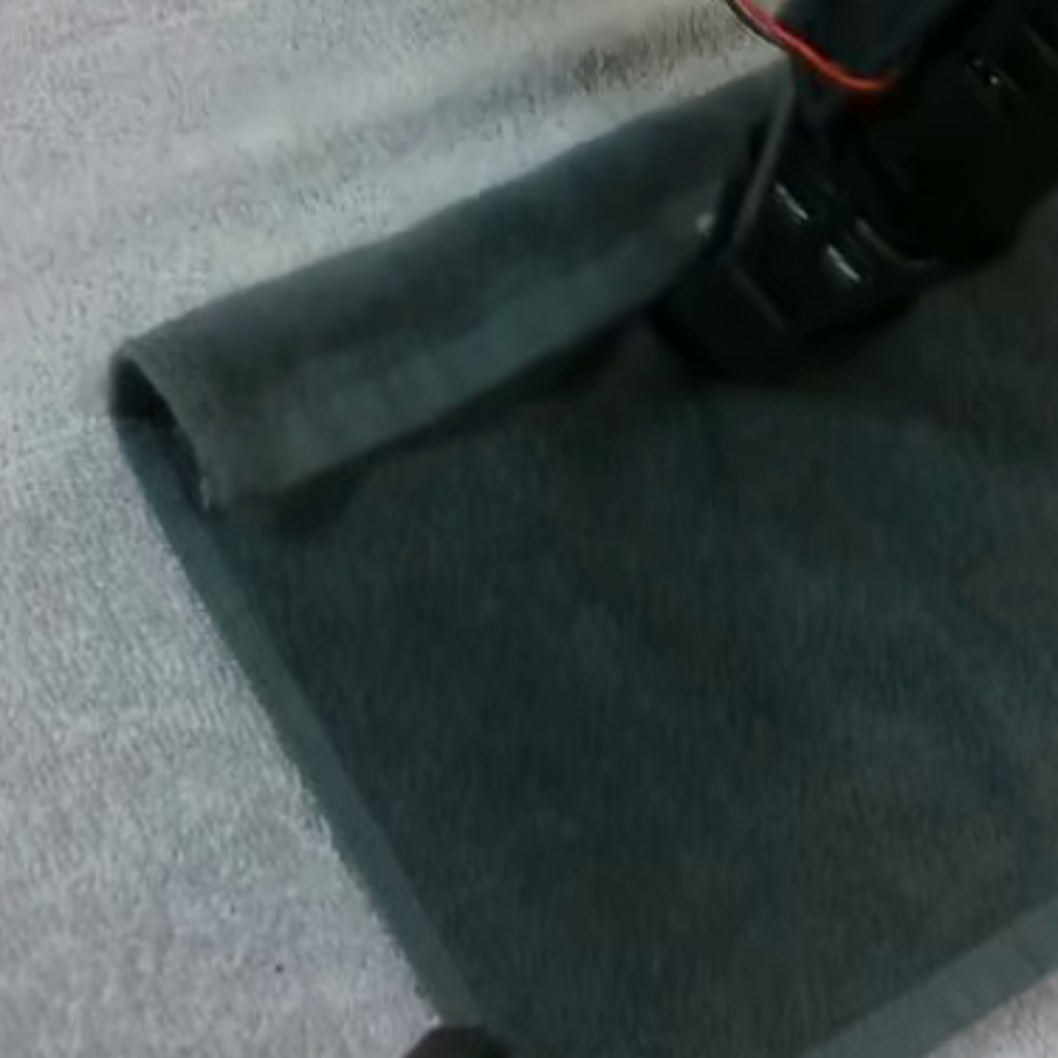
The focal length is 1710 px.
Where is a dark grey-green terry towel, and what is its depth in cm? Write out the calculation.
Position in the image: (740, 729)
Opposite edges: (566, 159), (1038, 977)
Size in pixels = √((1038 − 566)² + (977 − 159)²) = 944 px
Real size ≈ 23.3 cm
Distance from the camera = focal length × real size ÷ size in pixels = 1710 × 23.3 ÷ 944 = 42.2 cm
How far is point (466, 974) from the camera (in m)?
0.36
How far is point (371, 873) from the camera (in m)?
0.36
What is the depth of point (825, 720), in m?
0.41
